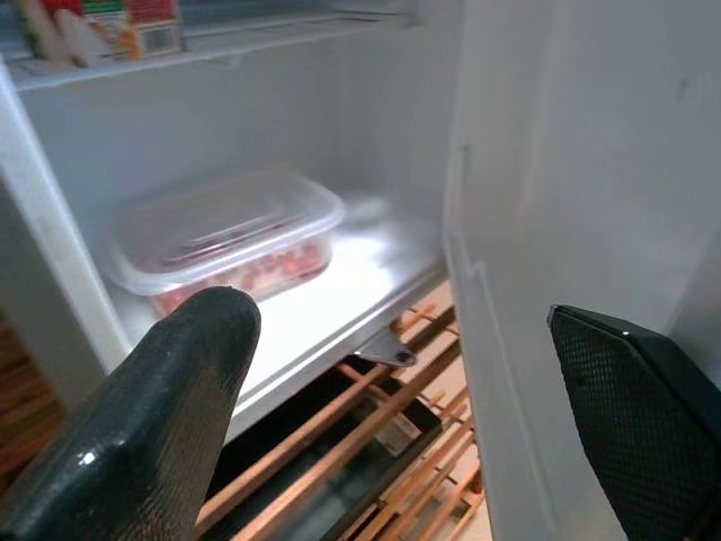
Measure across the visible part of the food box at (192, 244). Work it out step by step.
Actual span ~ 17.9 cm
Edges: (101, 259), (336, 223)
Apparent span = sqrt((336 - 101)**2 + (259 - 223)**2) = 238 px
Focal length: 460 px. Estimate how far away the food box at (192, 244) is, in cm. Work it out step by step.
Depth = focal length * actual span / apparent span = 460 * 17.9 / 238 = 34.6 cm
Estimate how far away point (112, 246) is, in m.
0.344
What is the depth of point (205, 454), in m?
0.074
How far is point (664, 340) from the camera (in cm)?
7.5
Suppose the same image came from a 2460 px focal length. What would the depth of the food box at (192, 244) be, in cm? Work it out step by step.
Depth = focal length * actual span / apparent span = 2460 * 17.9 / 238 = 185.0 cm
